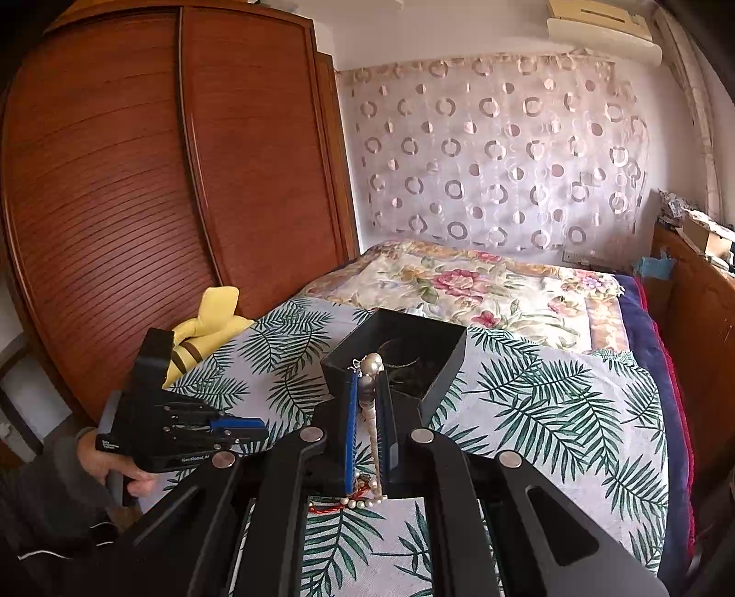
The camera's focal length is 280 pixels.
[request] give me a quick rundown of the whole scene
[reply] A bedroom with a bed covered in a leaf-print cloth and a floral quilt, next to a large wooden wardrobe. An open black box sits on the bed, and a gripper in front holds a strand of beads. Another handheld gripper is visible on the left, with a patterned curtain and an air conditioner at the back.
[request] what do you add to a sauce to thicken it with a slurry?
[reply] Cornstarch mixed with cold water
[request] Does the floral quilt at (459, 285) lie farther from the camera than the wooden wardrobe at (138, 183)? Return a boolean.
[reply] True
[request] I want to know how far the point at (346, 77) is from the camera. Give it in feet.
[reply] Approximately 5.9 ft.
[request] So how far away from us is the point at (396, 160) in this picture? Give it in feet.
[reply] Approximately 6.6 ft.
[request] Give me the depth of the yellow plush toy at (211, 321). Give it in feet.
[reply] Approximately 2.2 ft.
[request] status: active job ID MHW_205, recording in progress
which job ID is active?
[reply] The active job ID is MHW_205.
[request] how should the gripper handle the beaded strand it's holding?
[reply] Grip it gently and lift slowly so the strand doesn't snag or snap.
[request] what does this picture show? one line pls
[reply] A gripper holding a beaded strand over a bed with an open black box on it, while a hand holds a second gripper at the left.
